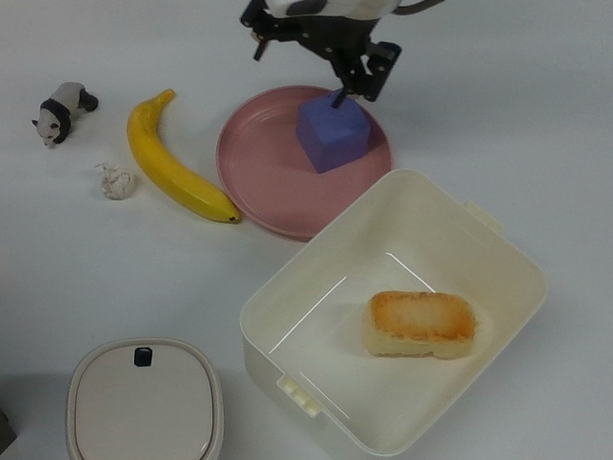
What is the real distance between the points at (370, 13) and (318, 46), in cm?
10.9
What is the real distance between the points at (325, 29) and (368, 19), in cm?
3.8
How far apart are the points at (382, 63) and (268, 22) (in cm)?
12.3
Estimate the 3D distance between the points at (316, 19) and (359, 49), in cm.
6.4
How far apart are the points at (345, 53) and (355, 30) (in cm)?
5.8
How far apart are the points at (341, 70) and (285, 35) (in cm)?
6.1
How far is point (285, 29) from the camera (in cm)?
78.0
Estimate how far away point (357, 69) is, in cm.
81.2
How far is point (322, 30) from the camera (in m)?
0.719
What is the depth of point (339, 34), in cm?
71.8
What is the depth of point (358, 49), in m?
0.759
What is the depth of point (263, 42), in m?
0.819
